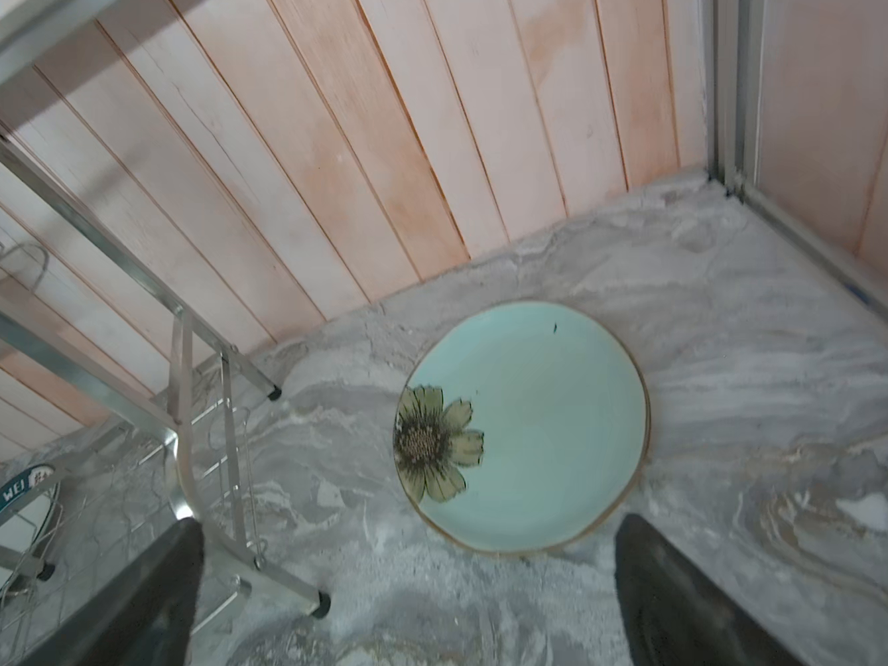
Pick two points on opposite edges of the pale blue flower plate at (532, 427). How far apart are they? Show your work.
Actual size ≈ 19.9 cm
Opposite edges: (428, 523), (614, 337)
Size in pixels = sqrt((614 - 428)^2 + (523 - 337)^2) = 263 px
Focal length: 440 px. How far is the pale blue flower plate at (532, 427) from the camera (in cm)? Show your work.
Distance from the camera = focal length * actual size / size in pixels = 440 * 19.9 / 263 = 33.3 cm
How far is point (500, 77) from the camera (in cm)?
41.1
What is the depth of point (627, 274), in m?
0.412
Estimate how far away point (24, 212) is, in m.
0.481
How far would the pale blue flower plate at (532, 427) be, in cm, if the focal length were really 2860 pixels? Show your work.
Distance from the camera = focal length * actual size / size in pixels = 2860 * 19.9 / 263 = 216.4 cm
